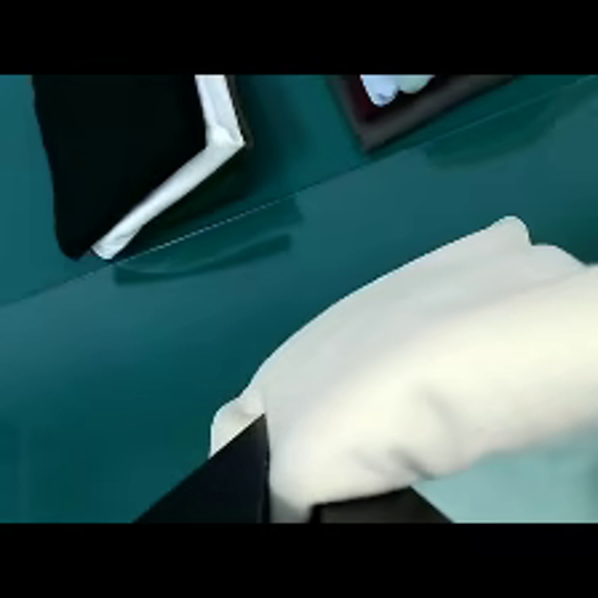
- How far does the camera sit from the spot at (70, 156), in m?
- It's 0.547m away.
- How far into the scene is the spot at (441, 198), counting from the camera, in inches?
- Depth: 18.8in.
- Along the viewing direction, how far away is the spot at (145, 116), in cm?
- 49.8cm.
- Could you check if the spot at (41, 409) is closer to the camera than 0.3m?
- No.
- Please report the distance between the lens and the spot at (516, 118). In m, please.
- 0.477m from the camera.
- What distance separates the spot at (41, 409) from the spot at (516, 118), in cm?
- Looks like 47.0cm.
